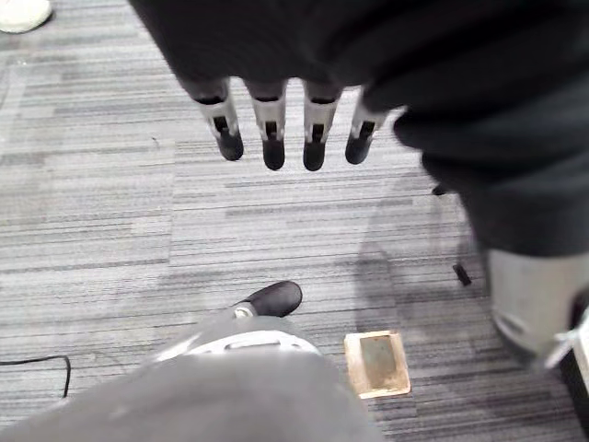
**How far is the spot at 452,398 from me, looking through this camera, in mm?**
It's 483 mm away.

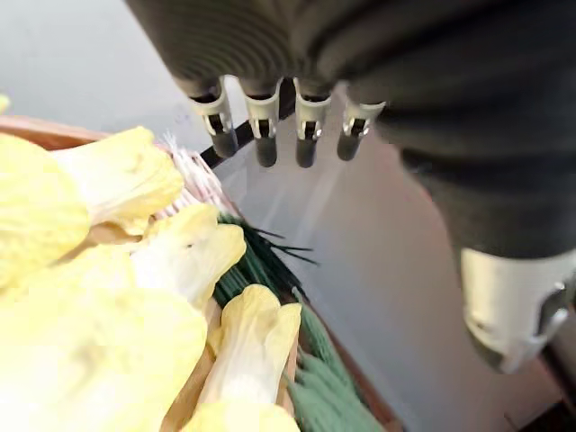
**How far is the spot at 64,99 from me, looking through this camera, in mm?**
It's 558 mm away.

